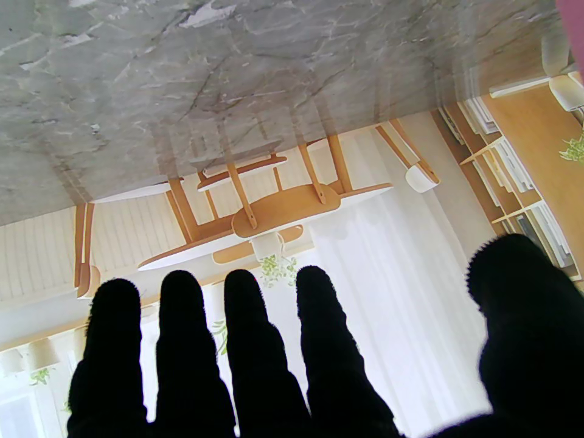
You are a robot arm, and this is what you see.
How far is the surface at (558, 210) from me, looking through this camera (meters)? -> 0.566 meters
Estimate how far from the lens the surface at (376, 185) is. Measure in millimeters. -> 551 millimeters
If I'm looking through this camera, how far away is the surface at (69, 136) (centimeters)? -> 26.5 centimeters
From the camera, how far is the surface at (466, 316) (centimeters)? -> 50.2 centimeters
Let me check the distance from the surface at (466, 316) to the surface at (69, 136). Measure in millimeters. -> 546 millimeters
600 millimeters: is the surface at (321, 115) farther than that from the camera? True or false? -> false
